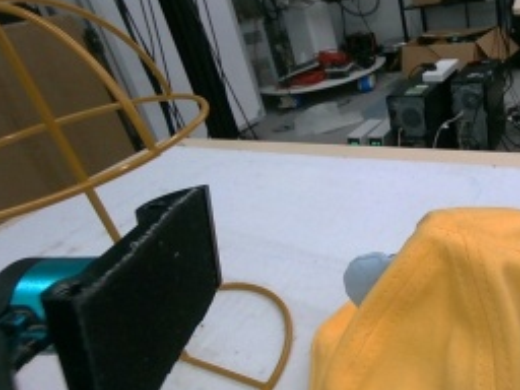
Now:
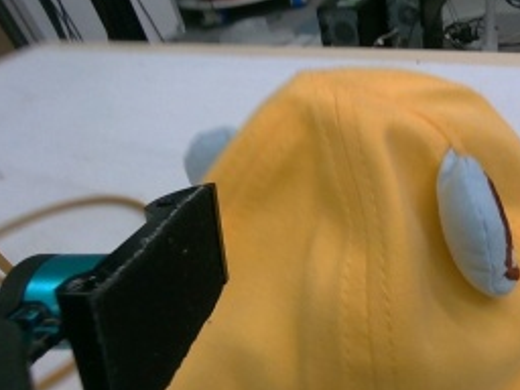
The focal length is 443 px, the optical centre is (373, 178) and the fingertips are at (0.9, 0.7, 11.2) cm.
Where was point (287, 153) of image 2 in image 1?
[429, 278]
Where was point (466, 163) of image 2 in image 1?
out of view
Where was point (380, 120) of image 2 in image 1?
[499, 260]
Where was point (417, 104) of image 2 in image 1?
out of view
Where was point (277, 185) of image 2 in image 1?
[420, 300]
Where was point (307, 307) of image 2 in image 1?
out of view
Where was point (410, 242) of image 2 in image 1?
out of view
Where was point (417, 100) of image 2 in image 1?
[519, 237]
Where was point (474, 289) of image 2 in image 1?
out of view
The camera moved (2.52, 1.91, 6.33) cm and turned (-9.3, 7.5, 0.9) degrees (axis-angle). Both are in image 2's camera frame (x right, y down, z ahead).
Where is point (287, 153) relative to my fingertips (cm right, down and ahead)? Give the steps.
Match in image 1: (429, 278)
Lens distortion: small
Without the rotation = (429, 278) rotated by (9.3, -7.5, -0.9) degrees = (371, 203)
Parallax in x = 371 − 287 = 84 px
Pixels from centre = 371 − 373 = -2 px
Depth = (focal length × move right − pixels from centre × move ahead) ÷ parallax = (443 × 2.52 − (-2) × 6.33) ÷ 84 = (1116.36 − (-12.66)) ÷ 84 = 1129.02 ÷ 84 = 13.4 cm
Right of the camera = (x − centre x) × depth ÷ focal length = (287 − 373) × 13.4 ÷ 443 = -2.6 cm
Down from the camera = (y − centre y) × depth ÷ focal length = (153 − 178) × 13.4 ÷ 443 = -0.8 cm
From the fingertips = (right, down, depth) − fingertips = (-2.6, -0.8, 13.4) − (0.9, 0.7, 11.2) = (-3.5, -1.5, 2.2) cm
Between the fingers? no
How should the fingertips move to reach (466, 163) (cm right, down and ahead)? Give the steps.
Match in image 1: out of view, so can't triangulate
Estimated depth ≈ 12.3 cm
Right of the camera = (x − centre x) × depth ÷ focal length = (466 − 373) × 12.3 ÷ 443 = 2.6 cm
Down from the camera = (y − centre y) × depth ÷ focal length = (163 − 178) × 12.3 ÷ 443 = -0.4 cm
From the fingertips = (right, down, depth) − fingertips = (2.6, -0.4, 12.3) − (0.9, 0.7, 11.2) = (1.7, -1.1, 1.1) cm
Between the fingers? maybe
